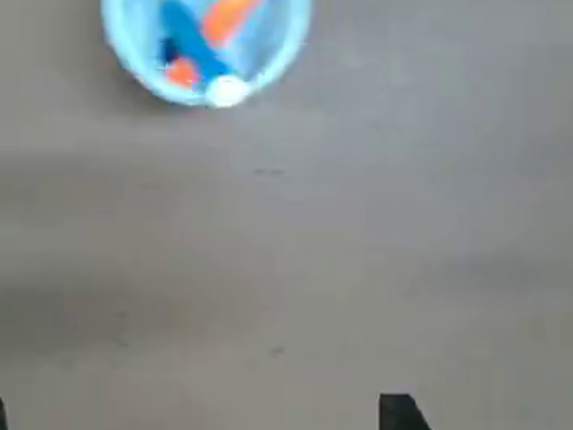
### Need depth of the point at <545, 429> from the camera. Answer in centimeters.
44.4

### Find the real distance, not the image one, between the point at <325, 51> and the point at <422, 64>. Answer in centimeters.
6.1

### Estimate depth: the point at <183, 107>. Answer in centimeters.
37.7

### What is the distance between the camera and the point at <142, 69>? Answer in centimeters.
27.6

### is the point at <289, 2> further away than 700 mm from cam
No.

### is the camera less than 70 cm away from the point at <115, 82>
Yes.

